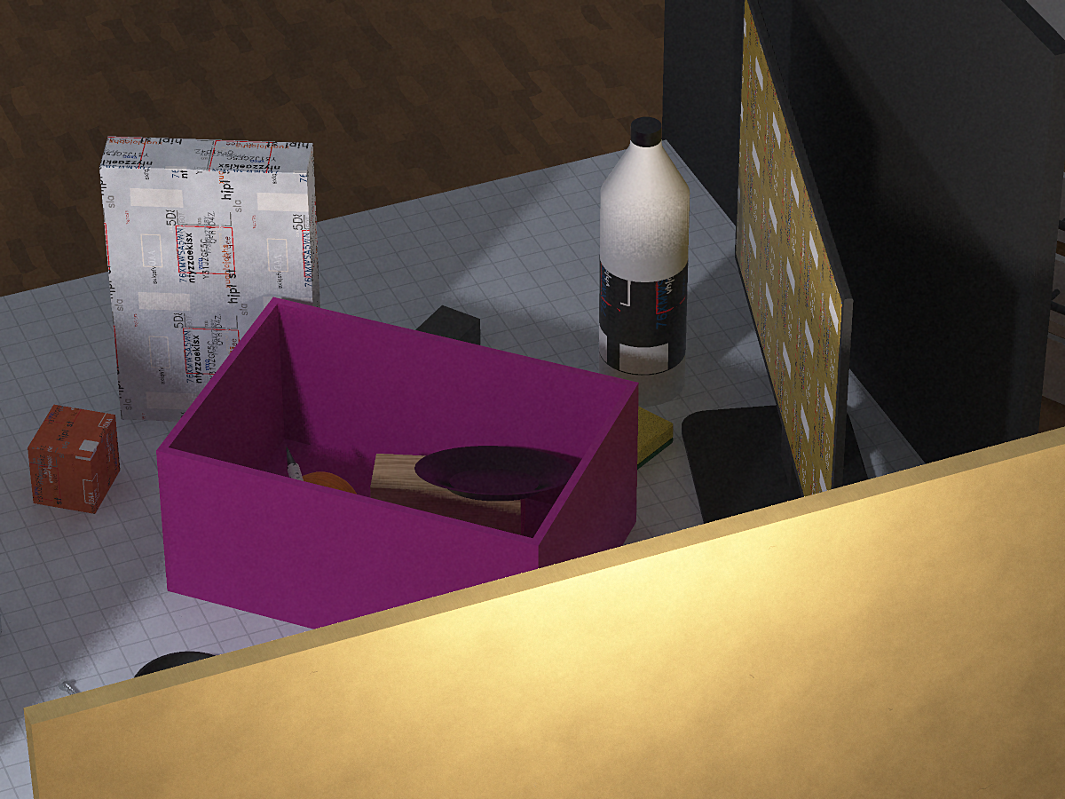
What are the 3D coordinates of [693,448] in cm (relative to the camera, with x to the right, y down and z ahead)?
(16.0, 4.9, 382.7)

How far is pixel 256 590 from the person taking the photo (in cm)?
362.6

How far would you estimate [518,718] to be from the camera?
3022 mm

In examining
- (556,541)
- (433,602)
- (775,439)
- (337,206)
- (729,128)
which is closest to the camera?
(433,602)

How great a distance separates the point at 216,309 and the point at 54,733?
1009 mm

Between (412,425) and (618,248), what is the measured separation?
0.267 metres

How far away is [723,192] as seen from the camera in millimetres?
4159

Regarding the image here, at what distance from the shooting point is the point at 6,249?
5441mm

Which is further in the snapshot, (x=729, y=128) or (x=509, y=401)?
(x=729, y=128)

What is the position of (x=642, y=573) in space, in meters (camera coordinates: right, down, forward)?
(0.085, 0.134, 2.983)

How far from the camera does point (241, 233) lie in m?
3.733

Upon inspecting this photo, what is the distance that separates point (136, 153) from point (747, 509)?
2.247 feet

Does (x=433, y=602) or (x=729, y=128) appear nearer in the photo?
(x=433, y=602)

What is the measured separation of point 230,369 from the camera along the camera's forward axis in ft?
12.055

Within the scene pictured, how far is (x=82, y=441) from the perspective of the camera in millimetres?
3740

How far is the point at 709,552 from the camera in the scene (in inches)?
118.09

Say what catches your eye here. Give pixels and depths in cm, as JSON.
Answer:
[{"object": "bottle", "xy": [644, 268], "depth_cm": 379.3}, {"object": "box", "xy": [74, 459], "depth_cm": 372.7}]

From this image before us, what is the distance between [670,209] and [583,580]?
86.7 cm
